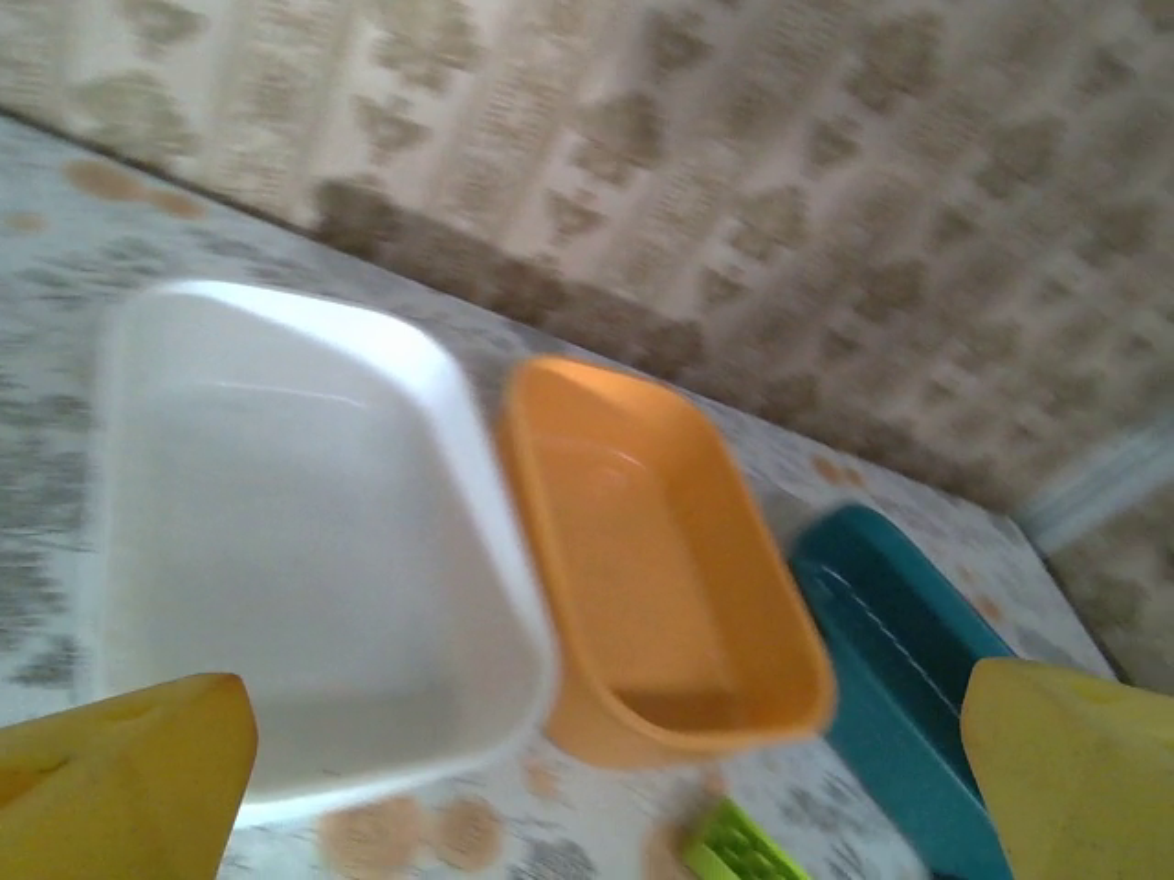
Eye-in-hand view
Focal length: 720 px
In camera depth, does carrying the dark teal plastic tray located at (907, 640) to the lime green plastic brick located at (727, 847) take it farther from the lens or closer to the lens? closer
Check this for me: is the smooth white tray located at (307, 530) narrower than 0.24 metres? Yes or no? yes
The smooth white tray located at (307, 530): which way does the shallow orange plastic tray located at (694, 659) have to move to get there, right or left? left
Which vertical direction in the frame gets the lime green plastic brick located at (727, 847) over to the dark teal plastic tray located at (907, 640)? up
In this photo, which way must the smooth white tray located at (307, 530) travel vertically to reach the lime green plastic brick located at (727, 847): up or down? down
